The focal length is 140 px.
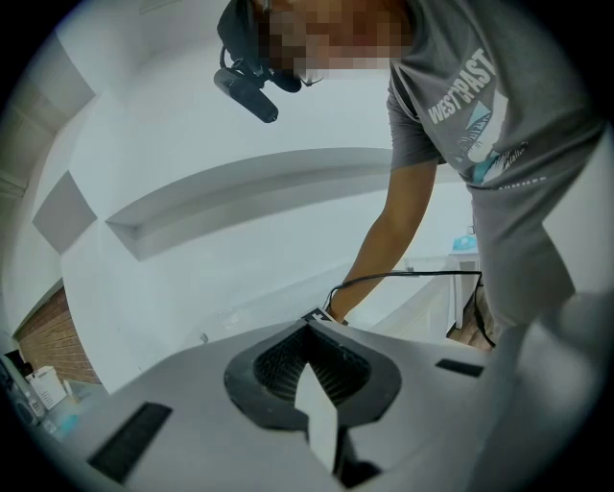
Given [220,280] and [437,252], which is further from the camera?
[437,252]

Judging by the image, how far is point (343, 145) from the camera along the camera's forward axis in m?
0.483

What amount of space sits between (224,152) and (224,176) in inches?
3.32

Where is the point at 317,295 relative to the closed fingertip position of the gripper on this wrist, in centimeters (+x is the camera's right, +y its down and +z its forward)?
(2.7, 14.7, 47.2)

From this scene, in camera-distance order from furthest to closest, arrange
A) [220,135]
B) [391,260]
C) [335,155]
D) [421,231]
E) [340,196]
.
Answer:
[421,231] > [340,196] > [335,155] > [220,135] > [391,260]

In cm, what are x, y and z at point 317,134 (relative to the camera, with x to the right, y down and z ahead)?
(3.1, -41.8, 45.4)

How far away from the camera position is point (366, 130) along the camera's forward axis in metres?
0.528

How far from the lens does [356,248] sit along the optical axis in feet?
2.116

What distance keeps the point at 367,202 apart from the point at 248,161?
0.570 m

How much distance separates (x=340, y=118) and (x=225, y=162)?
50.2 centimetres

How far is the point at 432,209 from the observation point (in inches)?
32.87

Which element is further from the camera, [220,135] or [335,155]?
[335,155]

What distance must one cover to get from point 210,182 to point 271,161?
22.2 cm

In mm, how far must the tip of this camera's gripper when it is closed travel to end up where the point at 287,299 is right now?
476

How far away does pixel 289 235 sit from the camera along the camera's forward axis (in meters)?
0.572

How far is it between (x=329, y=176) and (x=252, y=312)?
681 mm

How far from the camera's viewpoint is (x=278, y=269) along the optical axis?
0.551 m

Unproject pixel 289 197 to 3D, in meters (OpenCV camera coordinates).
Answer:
(-0.081, -0.208, 0.583)

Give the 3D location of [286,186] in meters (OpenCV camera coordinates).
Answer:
(-0.095, -0.256, 0.582)

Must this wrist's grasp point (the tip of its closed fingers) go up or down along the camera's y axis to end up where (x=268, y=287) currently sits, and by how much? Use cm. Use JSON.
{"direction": "down", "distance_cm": 10.3}

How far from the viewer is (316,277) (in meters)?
0.588

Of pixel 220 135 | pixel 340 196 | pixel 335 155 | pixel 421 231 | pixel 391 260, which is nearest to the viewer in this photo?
pixel 391 260

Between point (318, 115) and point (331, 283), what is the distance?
70.2cm

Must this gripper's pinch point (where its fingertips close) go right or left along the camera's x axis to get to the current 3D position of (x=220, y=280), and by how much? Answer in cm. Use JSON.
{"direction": "left", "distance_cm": 34.1}

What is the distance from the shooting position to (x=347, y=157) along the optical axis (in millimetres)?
567

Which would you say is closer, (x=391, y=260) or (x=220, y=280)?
(x=391, y=260)

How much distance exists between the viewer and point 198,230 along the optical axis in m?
0.478
